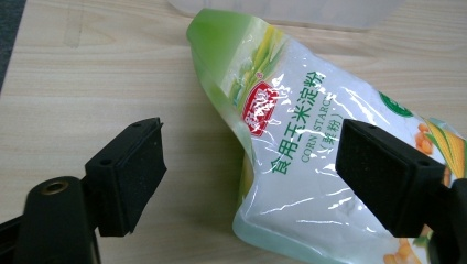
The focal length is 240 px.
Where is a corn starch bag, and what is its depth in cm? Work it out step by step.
Location: (284, 96)
Edge pixels: (251, 243), (348, 73)
Apparent size = √((348 - 251)² + (243 - 73)²) = 196 px
Actual size ≈ 12.3 cm
Distance from the camera = focal length × actual size / apparent size = 240 × 12.3 / 196 = 15.1 cm
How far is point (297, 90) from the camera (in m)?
0.15
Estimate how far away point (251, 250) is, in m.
0.14
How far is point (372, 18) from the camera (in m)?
0.23
